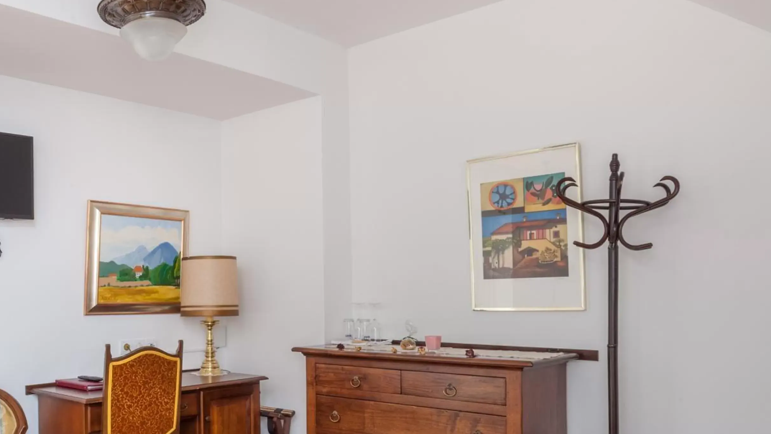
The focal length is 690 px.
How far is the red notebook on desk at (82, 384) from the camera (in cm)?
371.7
